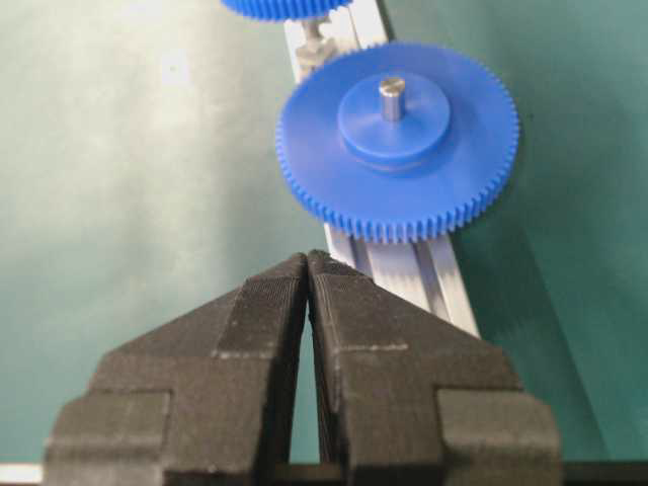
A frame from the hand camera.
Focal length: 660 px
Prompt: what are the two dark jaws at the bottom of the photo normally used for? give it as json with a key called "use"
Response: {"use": "gripping and holding objects"}

Prompt: What's the z-distance of the spot at pixel [143, 414] from the camera? [millimetres] A rough figure will do.
Response: 74 mm

Prompt: How far from the camera would you say the spot at pixel [326, 122] is? [millimetres] A rough figure will do.
Response: 333 mm

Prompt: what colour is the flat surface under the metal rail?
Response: a dull teal green

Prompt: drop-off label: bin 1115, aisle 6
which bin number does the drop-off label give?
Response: the label says bin 1115.

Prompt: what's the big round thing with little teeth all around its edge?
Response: it's a plastic gear.

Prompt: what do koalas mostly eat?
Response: koalas mostly eat eucalyptus leaves.

Prompt: Please tell me the depth of the grey pin at [392, 99] as seen from the camera. [millimetres] A rough figure will do.
Response: 302 mm

Prompt: depth from camera for the spot at pixel [643, 253]
[millimetres] A rough figure will do.
Response: 325 mm

